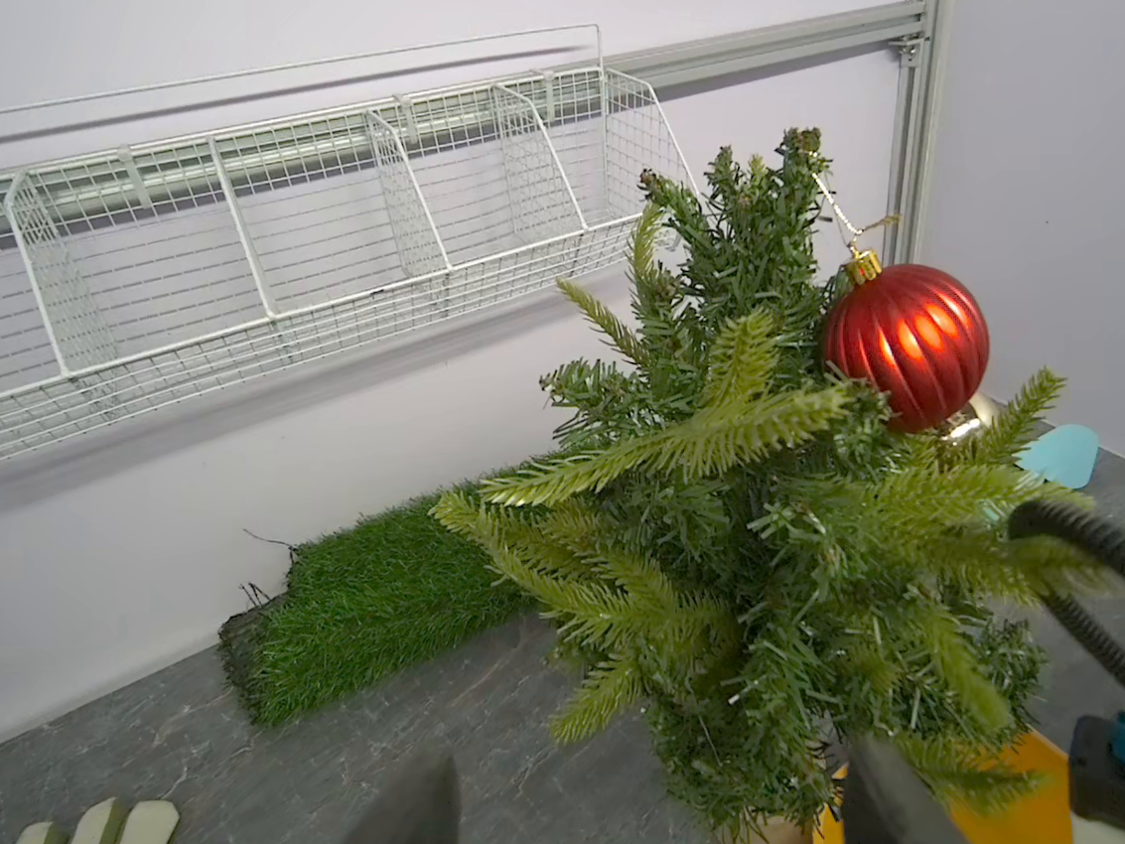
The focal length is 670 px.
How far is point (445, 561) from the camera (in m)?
0.613
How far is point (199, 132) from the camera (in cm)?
48.3
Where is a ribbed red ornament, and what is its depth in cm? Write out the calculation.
Position in the image: (904, 345)
Edges: (857, 283), (970, 400)
Size in pixels = √((970 - 857)² + (400 - 283)²) = 163 px
Actual size ≈ 5.3 cm
Depth = focal length × actual size / size in pixels = 670 × 5.3 / 163 = 21.8 cm
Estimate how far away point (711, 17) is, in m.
0.669
